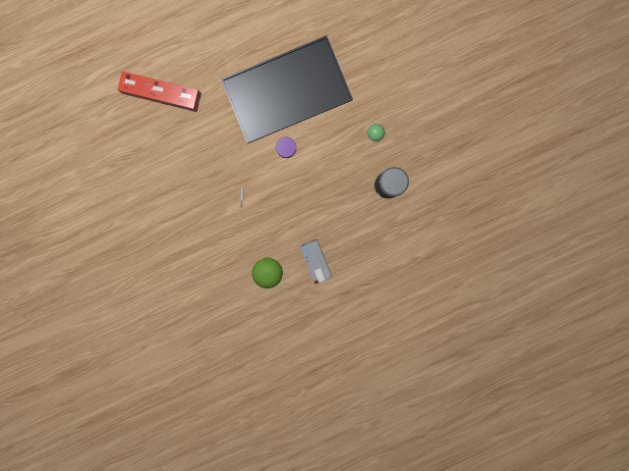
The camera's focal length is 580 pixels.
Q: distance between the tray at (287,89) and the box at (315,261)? 0.45 meters
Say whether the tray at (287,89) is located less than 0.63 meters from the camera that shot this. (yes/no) No
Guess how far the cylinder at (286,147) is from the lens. 1.39 meters
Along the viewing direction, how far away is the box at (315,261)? 1.23 meters
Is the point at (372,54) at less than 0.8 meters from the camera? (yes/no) No
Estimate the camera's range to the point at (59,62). 1.41 meters
